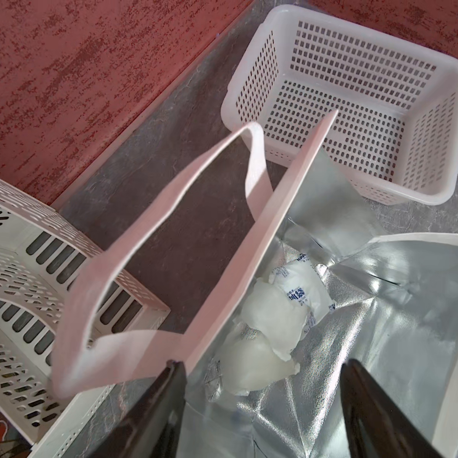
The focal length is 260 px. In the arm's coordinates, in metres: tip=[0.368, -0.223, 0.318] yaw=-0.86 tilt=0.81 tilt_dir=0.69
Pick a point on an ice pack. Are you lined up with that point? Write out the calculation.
Ice pack: pixel (280, 309)
Going straight down, the gripper lands at: (258, 338)
Gap right in the image ~ 0.029 m
Gap up in the image ~ 0.034 m
Image right, in the arm's axes = (cos(yaw), sin(yaw)) = (cos(-0.86), sin(-0.86)) = (0.652, -0.758)
Image up, in the arm's axes = (-sin(yaw), cos(yaw)) = (0.758, 0.652)
Move = gap right * image right + gap up * image up = 0.029 * (0.652, -0.758) + 0.034 * (0.758, 0.652) = (0.045, 0.000) m
Target = tip + move = (0.368, -0.223) + (0.045, 0.000) = (0.413, -0.223) m
Length of the move = sqrt(0.045**2 + 0.000**2) = 0.045 m
Lined up (within 0.02 m)? 0.045 >= 0.02, so no
